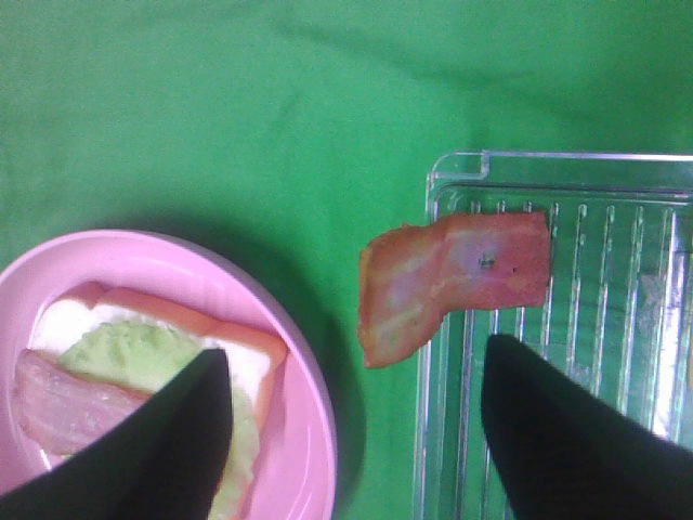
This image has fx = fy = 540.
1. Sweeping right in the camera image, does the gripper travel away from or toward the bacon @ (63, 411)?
away from
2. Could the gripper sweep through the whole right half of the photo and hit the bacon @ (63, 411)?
no
